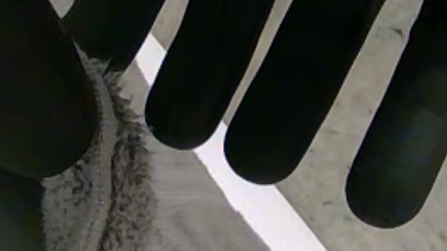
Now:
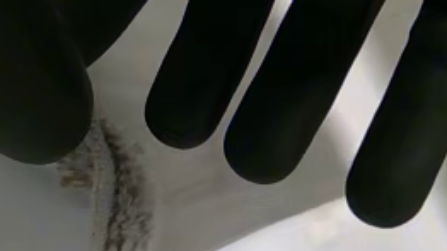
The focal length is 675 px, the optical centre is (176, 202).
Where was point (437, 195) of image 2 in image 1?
out of view
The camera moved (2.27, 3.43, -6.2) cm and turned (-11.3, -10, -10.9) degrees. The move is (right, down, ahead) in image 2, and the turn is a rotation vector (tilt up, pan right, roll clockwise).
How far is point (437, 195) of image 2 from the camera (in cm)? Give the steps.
Match in image 1: out of view, so can't triangulate
Depth by eye: about 63.3 cm
